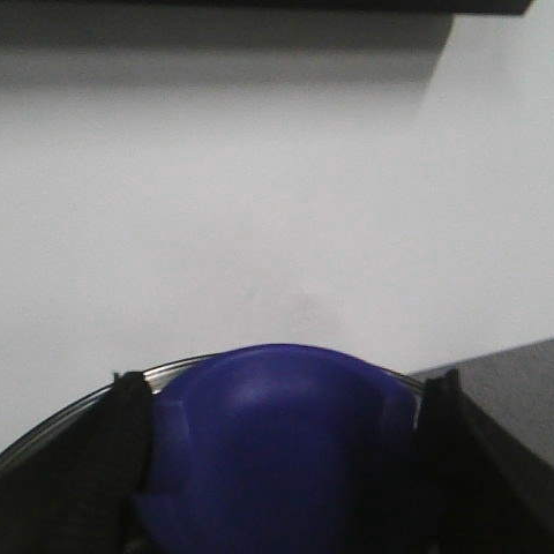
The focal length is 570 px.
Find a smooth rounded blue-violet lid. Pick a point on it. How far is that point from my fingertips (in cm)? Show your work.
Where the fingertips would meet: pixel (288, 415), depth ≈ 11.6 cm
Smooth rounded blue-violet lid: pixel (278, 435), depth ≈ 12.0 cm
Ahead = object depth - fingertip depth = 12.0 - 11.6 = 0.4 cm
Right of the fingertips ≈ -0.2 cm
Down from the fingertips ≈ 0.5 cm
Total distance = sqrt(ahead^2 + right^2 + down^2) = sqrt(0.4^2 + (-0.2)^2 + 0.5^2) = 0.7 cm
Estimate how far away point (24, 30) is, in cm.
29.9
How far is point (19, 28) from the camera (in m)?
0.30
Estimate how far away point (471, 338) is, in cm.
53.5
